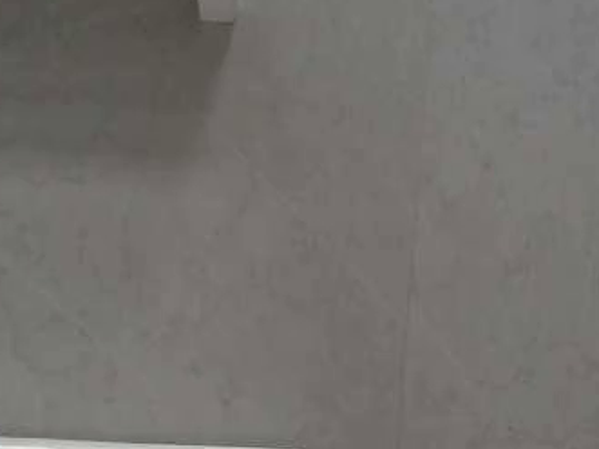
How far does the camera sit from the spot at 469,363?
63 cm
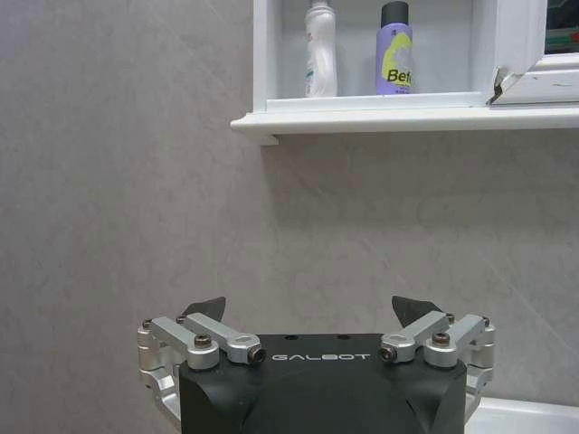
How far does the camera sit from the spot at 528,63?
37 cm
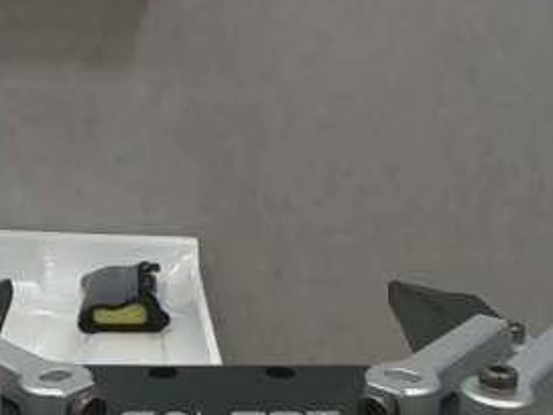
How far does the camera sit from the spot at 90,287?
102 cm
